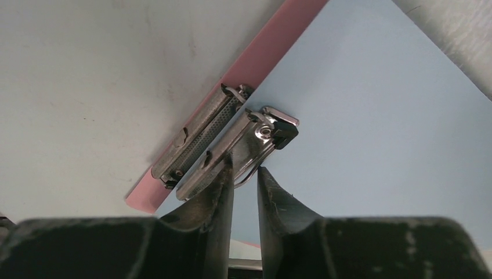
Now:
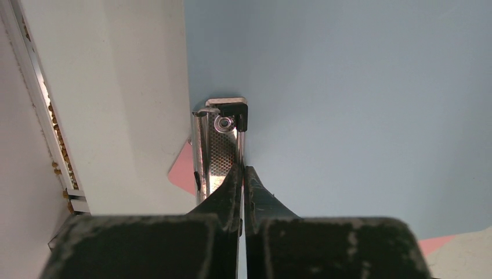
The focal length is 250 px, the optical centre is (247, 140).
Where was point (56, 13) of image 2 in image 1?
out of view
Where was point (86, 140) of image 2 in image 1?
out of view
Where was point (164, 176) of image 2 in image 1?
[120, 199]
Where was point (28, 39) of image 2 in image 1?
out of view
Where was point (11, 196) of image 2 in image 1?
out of view
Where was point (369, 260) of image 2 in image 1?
on the gripper
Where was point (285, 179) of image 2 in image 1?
hidden
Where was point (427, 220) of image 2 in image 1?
hidden
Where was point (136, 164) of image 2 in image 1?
[74, 187]
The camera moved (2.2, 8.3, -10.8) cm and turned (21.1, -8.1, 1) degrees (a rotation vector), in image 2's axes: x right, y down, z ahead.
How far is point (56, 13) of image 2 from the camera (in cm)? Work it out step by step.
Match in image 1: out of view, so can't triangulate
Depth ≈ 23.3 cm
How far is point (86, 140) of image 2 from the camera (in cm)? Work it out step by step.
Match in image 1: out of view, so can't triangulate
Depth ≈ 29.0 cm
